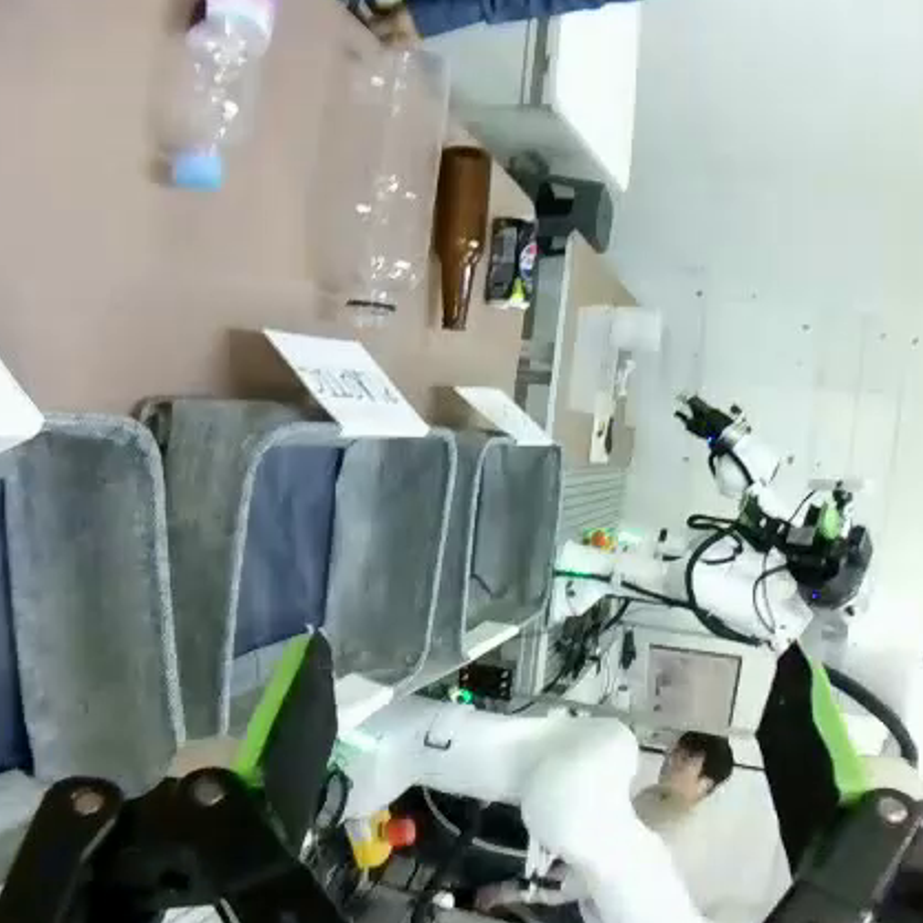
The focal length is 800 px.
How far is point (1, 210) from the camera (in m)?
0.342
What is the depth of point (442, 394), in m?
0.888
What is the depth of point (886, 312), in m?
3.122
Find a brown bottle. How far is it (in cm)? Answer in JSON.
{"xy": [462, 193], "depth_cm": 79.6}
